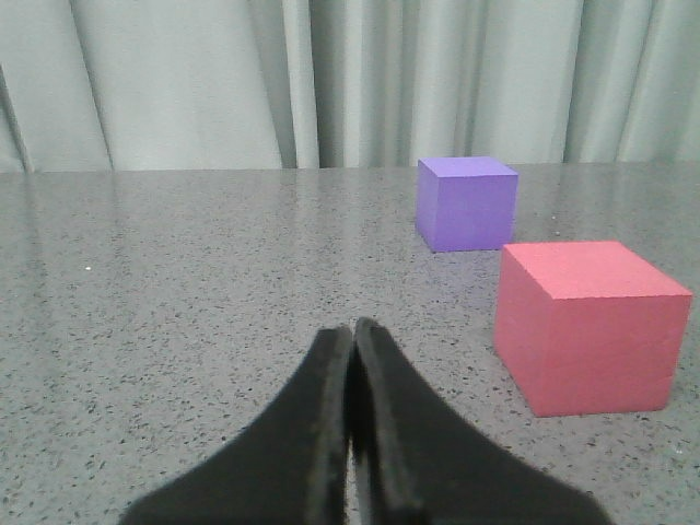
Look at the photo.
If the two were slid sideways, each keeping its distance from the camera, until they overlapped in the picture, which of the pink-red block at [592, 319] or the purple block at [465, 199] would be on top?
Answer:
the pink-red block
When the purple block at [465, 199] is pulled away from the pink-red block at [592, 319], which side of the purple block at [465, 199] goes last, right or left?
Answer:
right
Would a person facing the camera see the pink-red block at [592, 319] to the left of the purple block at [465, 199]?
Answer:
yes
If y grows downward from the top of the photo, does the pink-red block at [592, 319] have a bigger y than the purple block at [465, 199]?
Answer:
yes
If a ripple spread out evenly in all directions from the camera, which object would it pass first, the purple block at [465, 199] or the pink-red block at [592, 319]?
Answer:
the pink-red block
